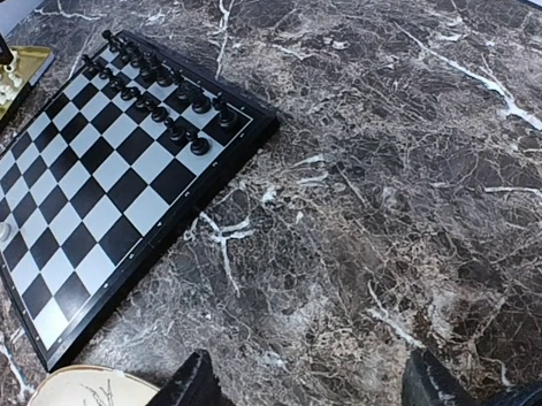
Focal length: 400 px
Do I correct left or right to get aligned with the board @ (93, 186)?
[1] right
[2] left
2
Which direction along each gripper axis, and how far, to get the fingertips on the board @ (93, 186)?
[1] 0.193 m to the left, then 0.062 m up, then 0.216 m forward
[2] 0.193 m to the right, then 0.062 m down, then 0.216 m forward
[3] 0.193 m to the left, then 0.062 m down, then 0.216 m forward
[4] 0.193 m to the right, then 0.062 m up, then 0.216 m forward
3
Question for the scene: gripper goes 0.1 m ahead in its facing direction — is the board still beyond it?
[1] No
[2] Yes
2
